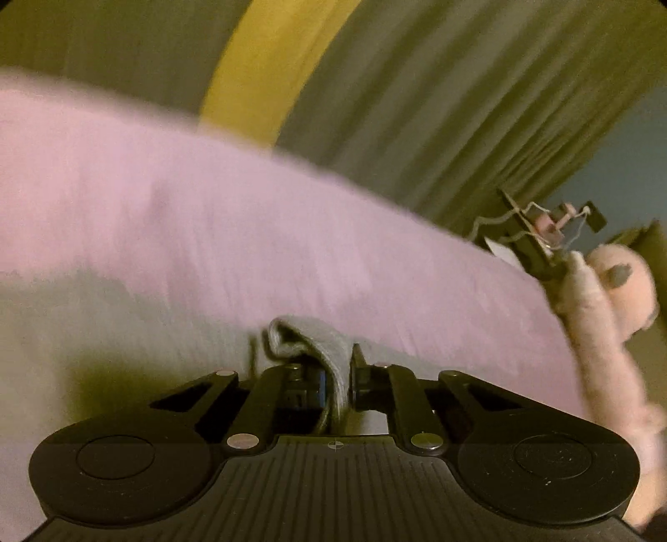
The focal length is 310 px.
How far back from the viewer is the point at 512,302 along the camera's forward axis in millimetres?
560

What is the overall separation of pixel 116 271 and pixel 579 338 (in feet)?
2.825

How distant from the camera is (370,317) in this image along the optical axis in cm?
30.7

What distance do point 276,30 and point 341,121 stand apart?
0.410 meters

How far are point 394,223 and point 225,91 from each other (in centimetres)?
75.6

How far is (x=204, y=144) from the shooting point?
332mm

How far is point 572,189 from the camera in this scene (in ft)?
4.932

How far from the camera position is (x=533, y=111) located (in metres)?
1.083

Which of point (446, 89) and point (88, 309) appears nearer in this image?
point (88, 309)

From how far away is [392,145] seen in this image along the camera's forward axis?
3.706ft

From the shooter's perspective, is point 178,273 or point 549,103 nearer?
point 178,273

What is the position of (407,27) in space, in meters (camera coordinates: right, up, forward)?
(0.224, 0.824, 0.759)

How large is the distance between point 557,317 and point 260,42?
1155 mm

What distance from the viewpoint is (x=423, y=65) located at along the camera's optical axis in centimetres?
88.1

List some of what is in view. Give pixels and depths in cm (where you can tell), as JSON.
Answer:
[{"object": "pink plush toy", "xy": [605, 300], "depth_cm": 58.3}, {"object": "grey pants", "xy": [317, 338]}]

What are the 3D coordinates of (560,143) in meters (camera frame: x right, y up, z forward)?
(1.194, 0.743, 1.269)

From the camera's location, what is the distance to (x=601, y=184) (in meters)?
1.337
